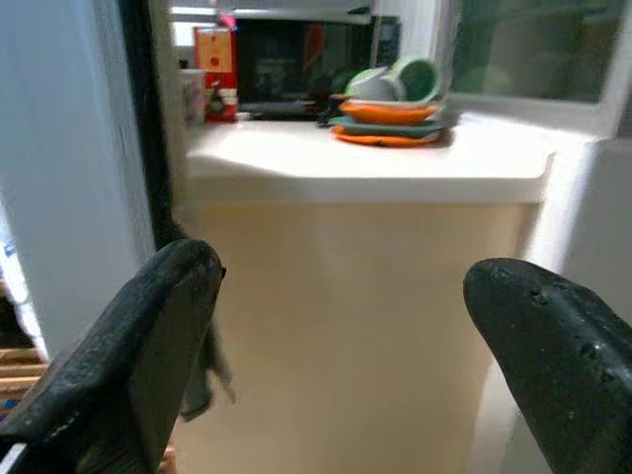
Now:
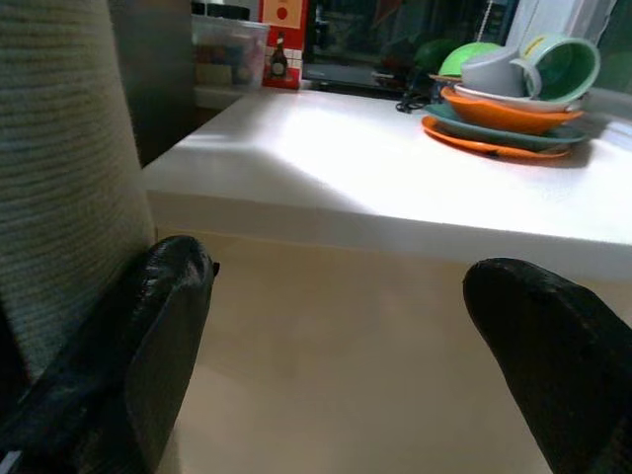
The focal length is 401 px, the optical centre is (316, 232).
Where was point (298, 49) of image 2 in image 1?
[233, 88]
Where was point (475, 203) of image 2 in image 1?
[354, 165]
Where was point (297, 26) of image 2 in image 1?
[230, 70]
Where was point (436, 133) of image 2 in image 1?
[343, 136]
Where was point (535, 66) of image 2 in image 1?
[399, 79]
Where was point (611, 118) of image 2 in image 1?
[463, 111]
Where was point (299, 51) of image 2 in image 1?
[234, 90]
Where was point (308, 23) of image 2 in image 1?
[241, 68]
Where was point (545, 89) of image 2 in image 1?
[411, 94]
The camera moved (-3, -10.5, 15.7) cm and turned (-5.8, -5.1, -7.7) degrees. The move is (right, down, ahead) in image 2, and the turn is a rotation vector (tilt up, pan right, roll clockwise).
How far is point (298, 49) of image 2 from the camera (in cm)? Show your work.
In image 1: (233, 88)
Lens distortion: small
Without the rotation = (233, 88) rotated by (5.8, 5.1, 7.7) degrees = (290, 35)
Shift in y = 35 - 49 = -14 px
Pixels from centre = 35 - 232 = -197 px
Depth = (focal length × move down - pixels from centre × move ahead) / shift = (401 × (-10.5) - (-197) × 15.7) / (-14) = (-4210.5 - (-3092.9)) / (-14) = -1117.6 / (-14) = 79.8 cm
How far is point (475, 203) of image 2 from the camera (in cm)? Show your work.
In image 1: (354, 165)
Lens distortion: small
Without the rotation = (354, 165) rotated by (5.8, 5.1, 7.7) degrees = (403, 130)
Shift in y = 130 - 203 = -73 px
Pixels from centre = 130 - 232 = -102 px
Depth = (focal length × move down - pixels from centre × move ahead) / shift = (401 × (-10.5) - (-102) × 15.7) / (-73) = (-4210.5 - (-1601.4)) / (-73) = -2609.1 / (-73) = 35.7 cm
